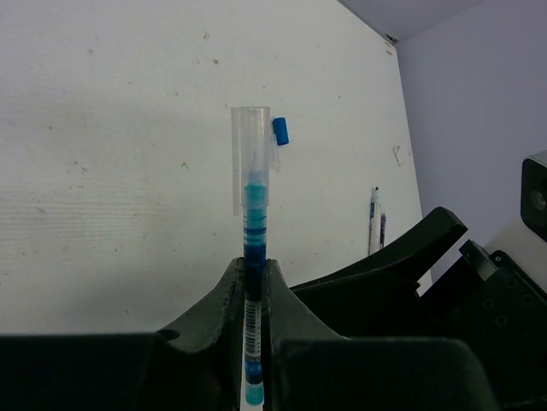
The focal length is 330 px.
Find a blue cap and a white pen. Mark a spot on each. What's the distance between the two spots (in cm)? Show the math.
Blue cap: at (279, 124), depth ~ 39.8 cm
White pen: at (374, 203), depth ~ 55.7 cm
Difference in the image plane ~ 18.4 cm
Depth difference = 55.7 - 39.8 = 15.9 cm
Total distance = sqrt(difference in the image plane**2 + depth difference**2) = sqrt(18.4**2 + 15.9**2) = 24.3 cm
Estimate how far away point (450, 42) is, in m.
0.73
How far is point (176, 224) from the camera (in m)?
0.29
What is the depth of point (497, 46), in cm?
67.3
